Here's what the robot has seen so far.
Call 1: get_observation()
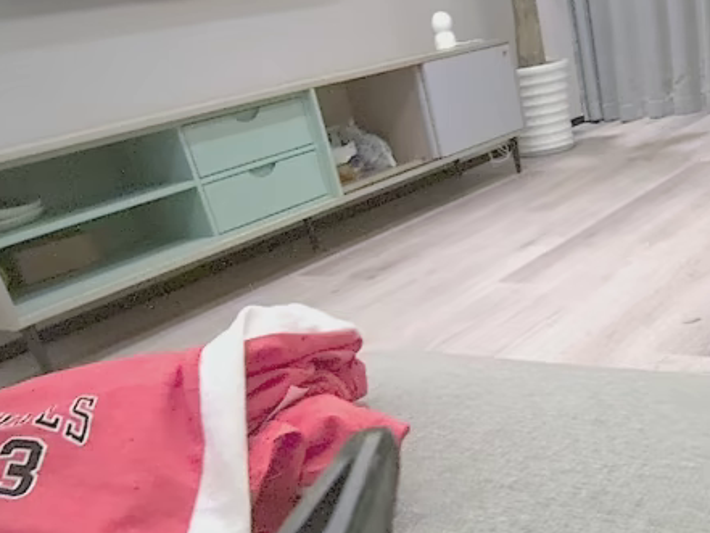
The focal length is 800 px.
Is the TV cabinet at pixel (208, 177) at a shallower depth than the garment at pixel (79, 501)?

No.

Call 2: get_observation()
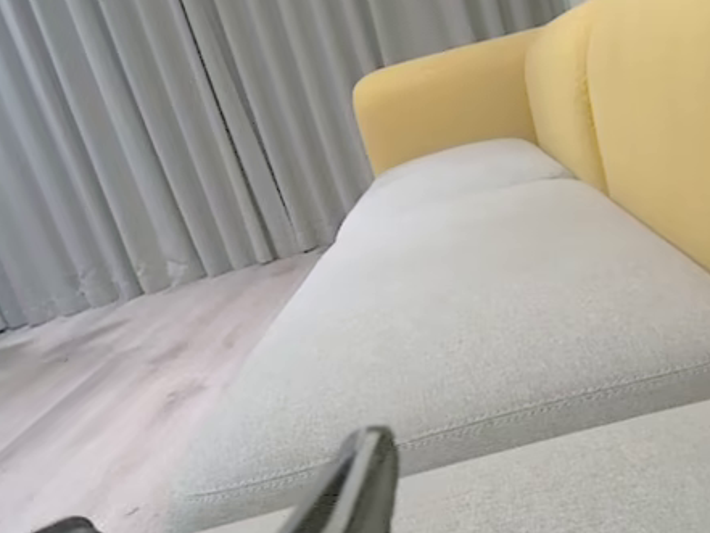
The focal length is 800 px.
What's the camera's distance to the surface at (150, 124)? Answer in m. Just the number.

3.85

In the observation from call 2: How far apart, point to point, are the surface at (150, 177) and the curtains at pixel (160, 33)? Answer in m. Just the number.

0.61

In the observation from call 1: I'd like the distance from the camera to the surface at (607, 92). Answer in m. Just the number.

3.92

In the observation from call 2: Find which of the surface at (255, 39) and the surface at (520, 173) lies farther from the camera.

surface at (255, 39)

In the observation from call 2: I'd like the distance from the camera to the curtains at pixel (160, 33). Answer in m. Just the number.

3.78

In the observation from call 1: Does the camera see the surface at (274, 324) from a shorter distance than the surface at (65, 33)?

Yes.

